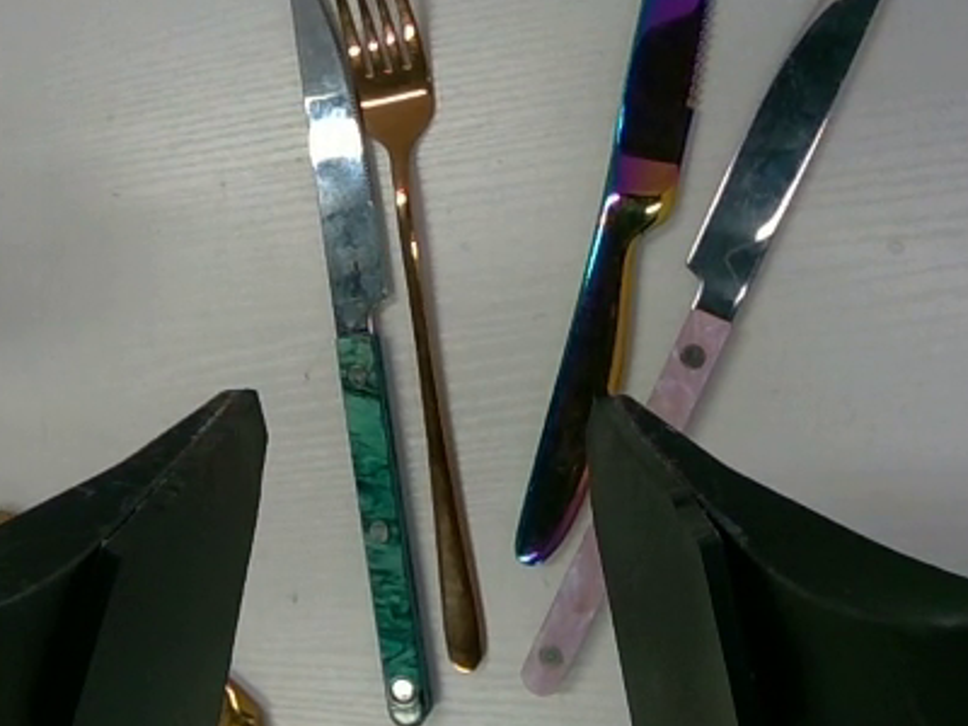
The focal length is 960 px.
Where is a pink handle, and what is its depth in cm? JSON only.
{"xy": [683, 378], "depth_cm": 25.1}
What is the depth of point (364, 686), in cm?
28.6
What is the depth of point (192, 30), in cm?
30.7
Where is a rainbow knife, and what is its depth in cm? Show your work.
Pixel: (666, 42)
Opposite edges: (609, 173), (673, 188)
Size in pixels = √((673 − 609)² + (188 − 173)²) = 66 px
Physical size ≈ 1.7 cm
Depth = focal length × physical size ÷ size in pixels = 960 × 1.7 ÷ 66 = 24.7 cm
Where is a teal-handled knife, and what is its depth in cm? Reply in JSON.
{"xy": [344, 192], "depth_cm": 28.7}
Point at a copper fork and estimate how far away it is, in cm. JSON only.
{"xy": [393, 78], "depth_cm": 28.1}
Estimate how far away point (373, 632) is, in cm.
28.6
